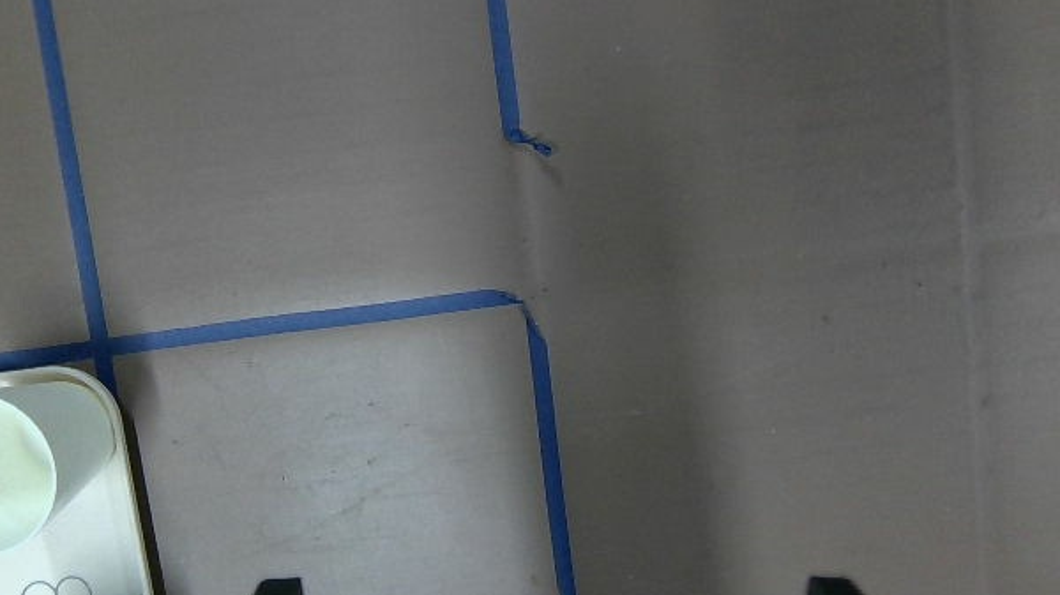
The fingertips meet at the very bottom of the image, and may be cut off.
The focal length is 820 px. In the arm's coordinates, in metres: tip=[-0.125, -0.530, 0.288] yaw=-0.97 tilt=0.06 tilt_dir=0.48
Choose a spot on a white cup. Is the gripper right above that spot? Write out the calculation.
White cup: at (13, 451)
Where the gripper would land: (522, 376)
Offset right in the image ≈ -0.286 m
Offset up in the image ≈ -0.035 m
Image right, in the arm's axes = (cos(yaw), sin(yaw)) = (cos(-0.97), sin(-0.97)) = (0.565, -0.825)
Image up, in the arm's axes = (-sin(yaw), cos(yaw)) = (0.825, 0.565)
Move = offset right × image right + offset up × image up = -0.286 × (0.565, -0.825) + (-0.035) × (0.825, 0.565) = (-0.190, 0.216) m
Target = tip + move = (-0.125, -0.530) + (-0.190, 0.216) = (-0.315, -0.314) m
Distance to move = √((-0.190)² + 0.216²) = 0.288 m
Lined up (within 0.02 m)? 0.288 ≥ 0.02, so no
